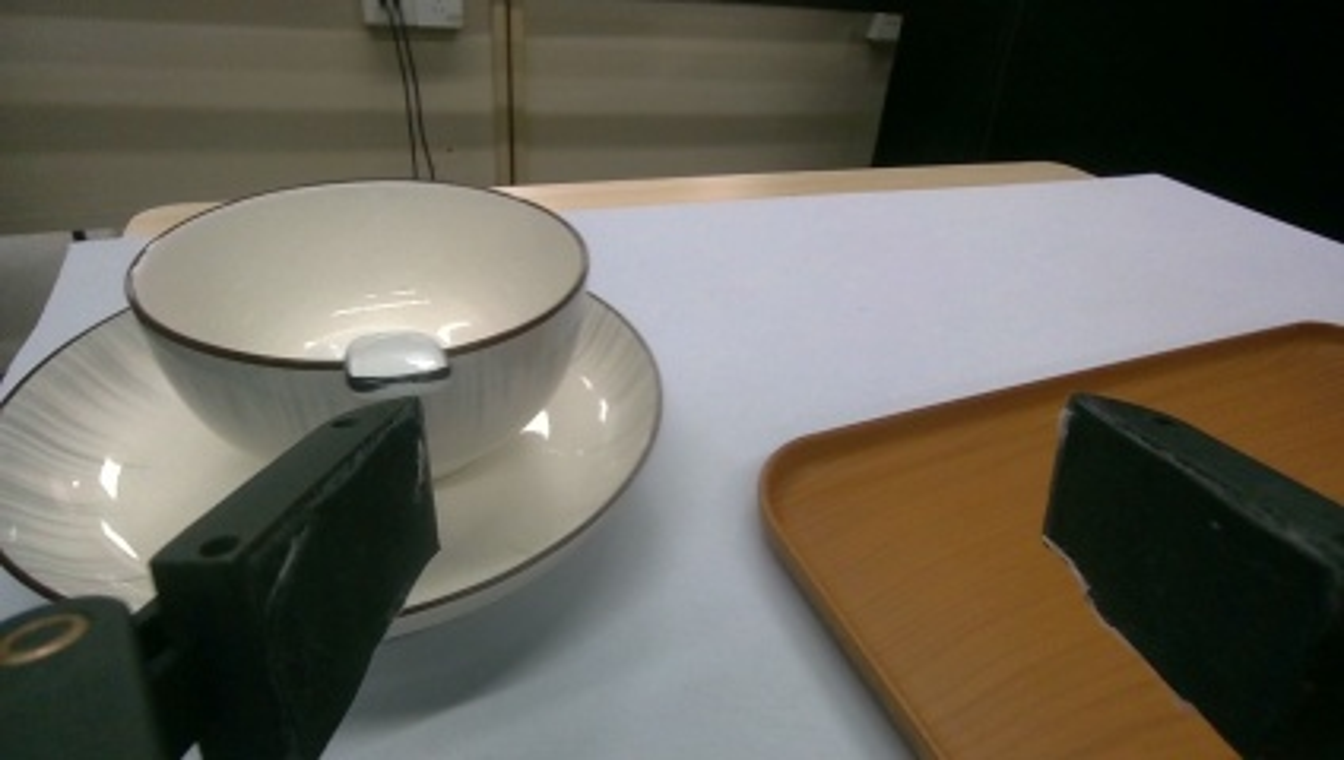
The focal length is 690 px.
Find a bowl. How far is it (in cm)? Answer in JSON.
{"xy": [334, 296], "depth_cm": 22.6}
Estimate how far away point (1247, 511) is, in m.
0.064
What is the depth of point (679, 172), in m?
1.603
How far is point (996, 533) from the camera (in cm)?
22.3
